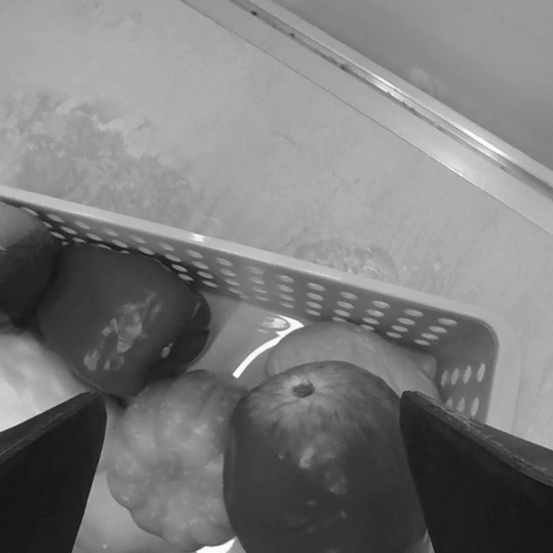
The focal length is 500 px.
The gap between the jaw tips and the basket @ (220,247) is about 9.2 cm.
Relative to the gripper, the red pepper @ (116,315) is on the left.
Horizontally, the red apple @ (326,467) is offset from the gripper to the right.
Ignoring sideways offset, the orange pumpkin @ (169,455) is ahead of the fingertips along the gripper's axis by 2.6 cm.
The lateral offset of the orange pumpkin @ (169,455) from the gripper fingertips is 3.5 cm left.
